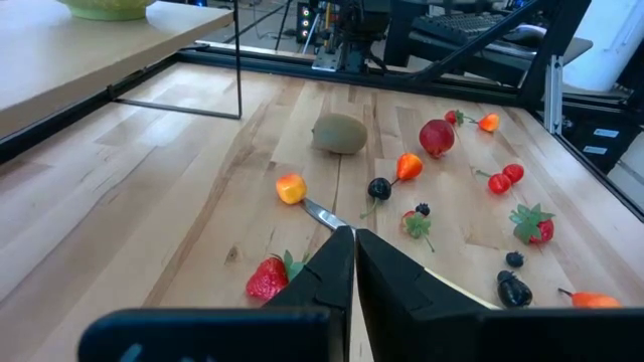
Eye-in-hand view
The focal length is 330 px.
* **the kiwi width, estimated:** 7.0 cm
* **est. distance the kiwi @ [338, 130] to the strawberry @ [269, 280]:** 23.2 cm
